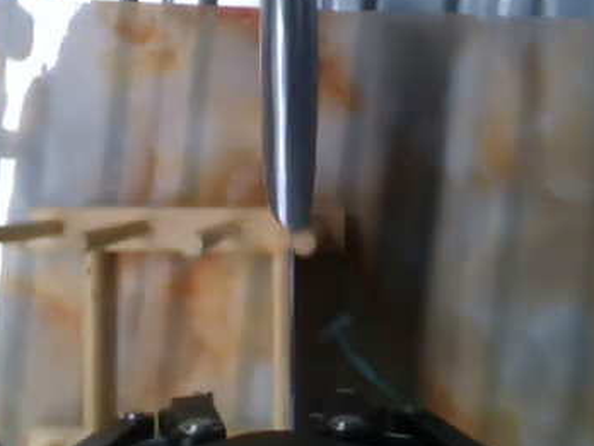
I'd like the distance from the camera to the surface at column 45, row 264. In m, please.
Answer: 0.398 m
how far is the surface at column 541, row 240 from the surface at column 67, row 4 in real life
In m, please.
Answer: 0.263 m
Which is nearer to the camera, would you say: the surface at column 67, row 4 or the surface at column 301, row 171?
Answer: the surface at column 301, row 171
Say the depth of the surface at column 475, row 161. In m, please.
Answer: 0.373 m
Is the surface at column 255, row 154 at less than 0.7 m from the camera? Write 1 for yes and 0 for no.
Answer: 1
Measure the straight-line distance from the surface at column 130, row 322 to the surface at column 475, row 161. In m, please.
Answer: 0.191 m
